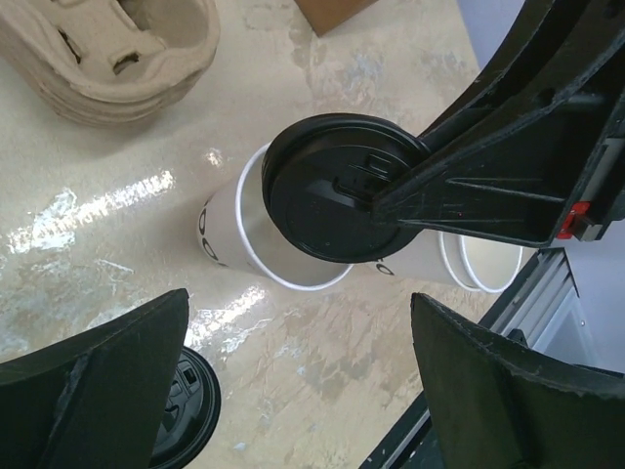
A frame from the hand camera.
Looking at this photo, what's the depth of the torn pulp cup carrier at pixel (107, 63)? Give it in centimeters. Leave out the unit.
22.5
Looking at the image, how far left or right of the fingertips is the torn pulp cup carrier at pixel (107, 63)? Give it in centimeters. Leave out the unit. Use signs: + is right.
-11.7
Must the end effector translate rightward to align with the black lid at pixel (326, 166)?
yes
Along the gripper's forward direction, how far do the fingertips have left to the black lid at pixel (326, 166)? Give it in centimeters. Leave out the unit.
5.6
